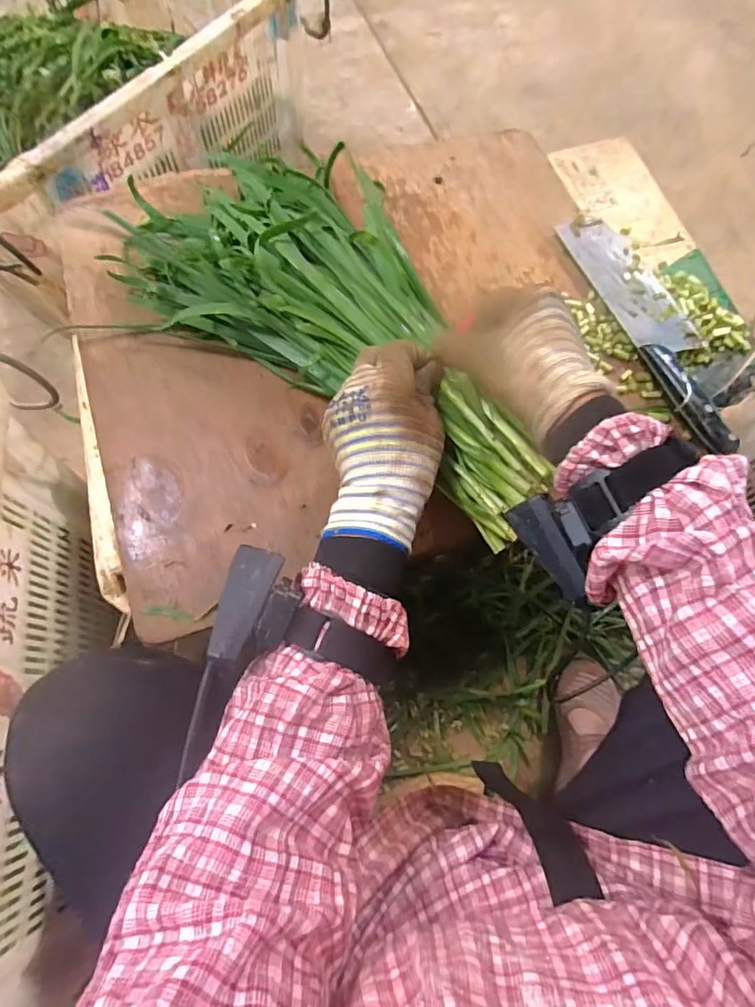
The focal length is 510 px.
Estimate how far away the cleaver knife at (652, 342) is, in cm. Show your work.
Opposite edges: (585, 221), (737, 449)
Real size parallel to the image plane ≈ 25.6 cm
Apparent size = √((737 − 585)² + (449 − 221)²) = 274 px
Distance from the camera = focal length × real size / apparent size = 510 × 25.6 / 274 = 47.6 cm
